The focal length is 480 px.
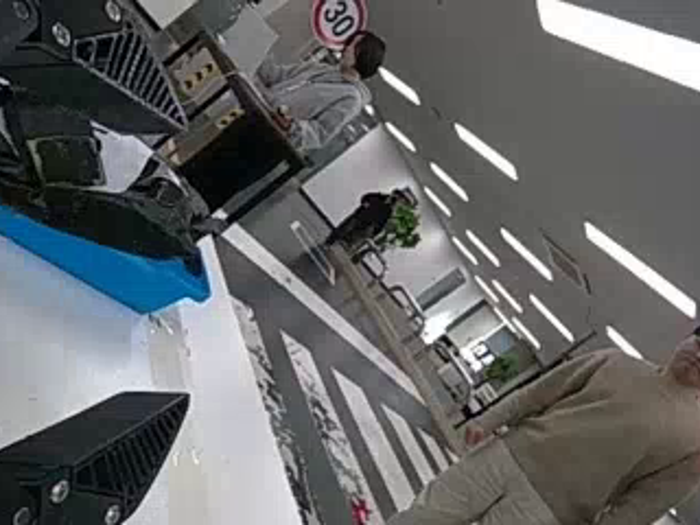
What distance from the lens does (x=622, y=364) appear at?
174.6 cm

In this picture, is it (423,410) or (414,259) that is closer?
(423,410)

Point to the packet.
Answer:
[108,219]

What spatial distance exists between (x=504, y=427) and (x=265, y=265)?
296.0 centimetres

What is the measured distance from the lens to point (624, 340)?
5.906 metres

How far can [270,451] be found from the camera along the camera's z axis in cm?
59.1

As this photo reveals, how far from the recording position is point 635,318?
5140 millimetres

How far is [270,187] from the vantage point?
197.2 centimetres

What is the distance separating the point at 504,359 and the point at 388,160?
332.2 centimetres

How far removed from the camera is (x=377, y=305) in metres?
7.034

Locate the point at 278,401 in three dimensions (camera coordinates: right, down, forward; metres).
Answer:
(-0.398, 0.779, 2.674)

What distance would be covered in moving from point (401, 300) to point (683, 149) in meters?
4.608

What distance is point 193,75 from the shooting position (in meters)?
5.416

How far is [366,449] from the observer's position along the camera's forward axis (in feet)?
10.956

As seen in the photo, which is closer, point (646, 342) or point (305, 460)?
point (305, 460)

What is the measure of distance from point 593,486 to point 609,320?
16.346ft

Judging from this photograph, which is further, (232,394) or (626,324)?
(626,324)

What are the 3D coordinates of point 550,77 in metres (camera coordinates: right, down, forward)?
(1.497, -1.386, 3.500)
